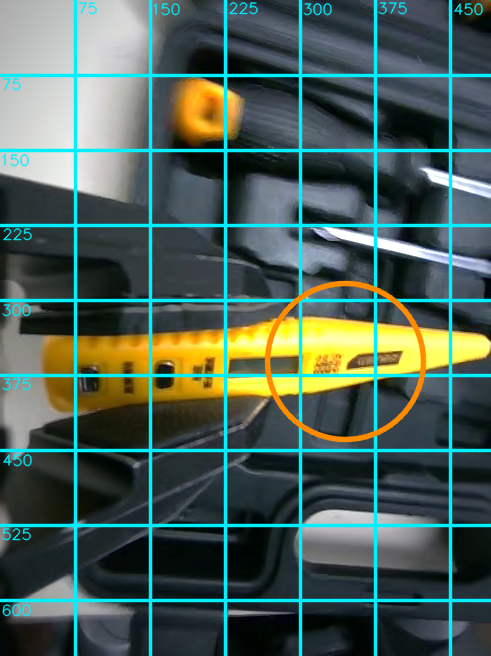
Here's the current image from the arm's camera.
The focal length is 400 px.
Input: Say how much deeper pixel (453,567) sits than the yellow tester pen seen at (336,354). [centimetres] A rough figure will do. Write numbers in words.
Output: eight centimetres
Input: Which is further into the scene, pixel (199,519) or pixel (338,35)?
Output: pixel (199,519)
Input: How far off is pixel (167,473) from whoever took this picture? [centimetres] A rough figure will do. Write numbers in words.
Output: six centimetres
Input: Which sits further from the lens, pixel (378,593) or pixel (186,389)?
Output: pixel (378,593)
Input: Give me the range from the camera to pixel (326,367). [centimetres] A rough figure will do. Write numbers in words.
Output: nine centimetres
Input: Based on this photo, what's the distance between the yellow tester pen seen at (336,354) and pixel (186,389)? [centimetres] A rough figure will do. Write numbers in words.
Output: four centimetres
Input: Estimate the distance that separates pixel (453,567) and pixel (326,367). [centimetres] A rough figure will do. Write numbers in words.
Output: fourteen centimetres
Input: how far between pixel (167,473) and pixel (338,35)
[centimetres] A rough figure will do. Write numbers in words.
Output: fourteen centimetres
